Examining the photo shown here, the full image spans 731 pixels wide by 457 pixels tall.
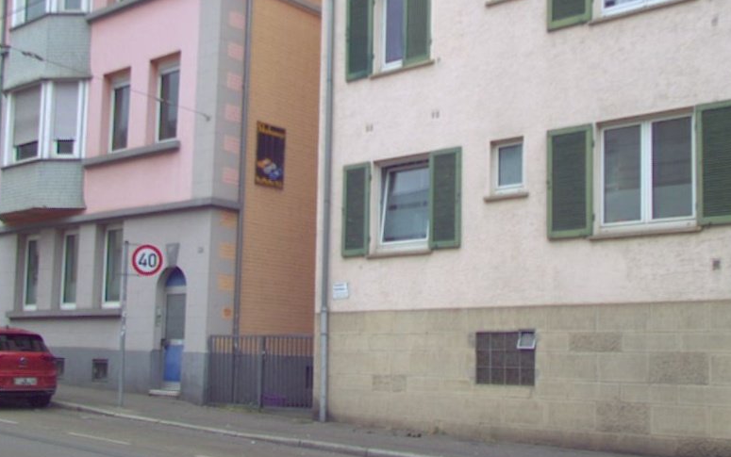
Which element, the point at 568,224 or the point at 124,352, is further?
the point at 124,352

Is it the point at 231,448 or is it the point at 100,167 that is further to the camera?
the point at 100,167

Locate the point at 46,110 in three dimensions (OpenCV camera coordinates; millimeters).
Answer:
(-7280, -2616, 21559)

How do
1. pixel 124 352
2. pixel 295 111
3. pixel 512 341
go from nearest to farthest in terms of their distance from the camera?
pixel 512 341, pixel 124 352, pixel 295 111

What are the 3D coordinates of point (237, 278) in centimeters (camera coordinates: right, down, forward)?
(-253, 96, 1850)

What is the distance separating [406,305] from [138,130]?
828 centimetres

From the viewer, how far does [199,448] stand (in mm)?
14068

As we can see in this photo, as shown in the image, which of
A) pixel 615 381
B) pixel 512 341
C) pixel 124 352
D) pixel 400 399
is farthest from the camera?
pixel 124 352

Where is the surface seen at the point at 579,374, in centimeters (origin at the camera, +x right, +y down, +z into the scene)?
(289, 191, 1265)

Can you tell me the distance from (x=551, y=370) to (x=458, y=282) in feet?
6.63

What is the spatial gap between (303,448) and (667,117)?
6851 mm

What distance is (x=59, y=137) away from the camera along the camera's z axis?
849 inches

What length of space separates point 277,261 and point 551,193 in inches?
305

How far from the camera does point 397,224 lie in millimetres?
15648

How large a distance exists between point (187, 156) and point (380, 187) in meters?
5.14

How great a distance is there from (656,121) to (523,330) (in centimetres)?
327

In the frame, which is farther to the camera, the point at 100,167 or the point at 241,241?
the point at 100,167

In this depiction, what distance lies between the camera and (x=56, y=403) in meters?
16.8

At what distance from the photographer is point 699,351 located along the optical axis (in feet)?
38.1

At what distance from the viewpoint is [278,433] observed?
1556cm

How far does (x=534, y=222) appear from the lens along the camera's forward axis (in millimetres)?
13375

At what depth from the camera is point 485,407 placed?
13.5 metres

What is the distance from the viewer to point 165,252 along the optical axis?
753 inches
